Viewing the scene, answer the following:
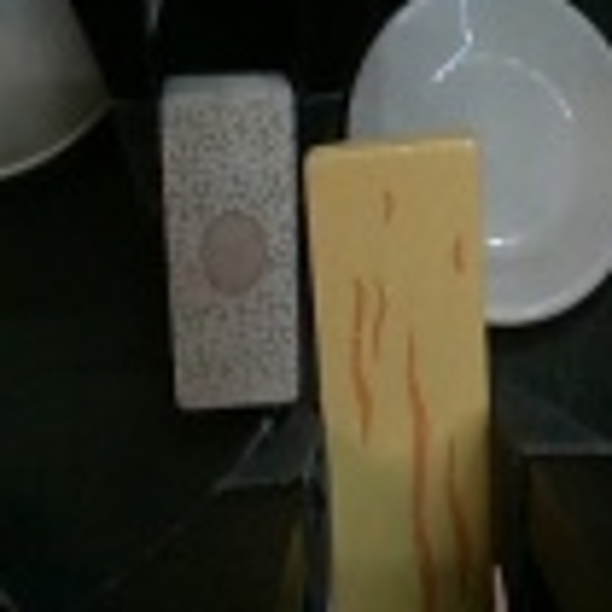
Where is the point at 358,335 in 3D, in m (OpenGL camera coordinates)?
(0.006, -0.003, -0.111)

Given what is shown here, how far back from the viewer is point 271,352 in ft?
0.951

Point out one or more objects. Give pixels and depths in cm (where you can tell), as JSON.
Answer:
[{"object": "rice block", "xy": [224, 241], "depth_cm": 27.7}, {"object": "plate", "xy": [510, 113]}, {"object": "yellow-orange slab", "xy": [405, 405], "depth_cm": 11.1}]

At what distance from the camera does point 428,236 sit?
109mm

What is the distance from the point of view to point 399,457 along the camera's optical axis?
0.112 meters

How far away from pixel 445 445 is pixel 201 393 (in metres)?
0.188

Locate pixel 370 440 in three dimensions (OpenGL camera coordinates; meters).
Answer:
(0.008, -0.012, -0.111)

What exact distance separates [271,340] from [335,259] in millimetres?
180

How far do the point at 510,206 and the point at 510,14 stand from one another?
0.193 ft

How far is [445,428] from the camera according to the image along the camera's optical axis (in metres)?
0.111

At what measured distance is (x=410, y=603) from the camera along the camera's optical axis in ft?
0.375

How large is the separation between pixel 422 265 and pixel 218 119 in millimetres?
165

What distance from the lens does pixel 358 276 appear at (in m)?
0.110

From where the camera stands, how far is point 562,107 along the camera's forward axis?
0.344 meters

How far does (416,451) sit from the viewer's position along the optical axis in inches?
4.39
